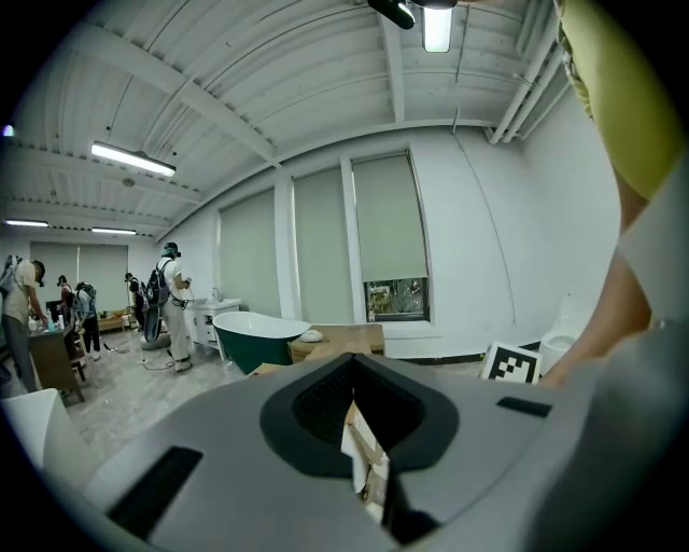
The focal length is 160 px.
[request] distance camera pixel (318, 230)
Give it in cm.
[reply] ~205.3 centimetres
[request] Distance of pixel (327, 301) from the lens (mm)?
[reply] ~2030 millimetres
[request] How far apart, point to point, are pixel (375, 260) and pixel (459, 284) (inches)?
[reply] ~37.7 inches
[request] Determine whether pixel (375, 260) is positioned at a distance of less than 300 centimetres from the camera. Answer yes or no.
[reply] yes
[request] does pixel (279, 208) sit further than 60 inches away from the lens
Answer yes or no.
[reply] yes
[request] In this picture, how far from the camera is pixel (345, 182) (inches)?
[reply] ~72.7 inches
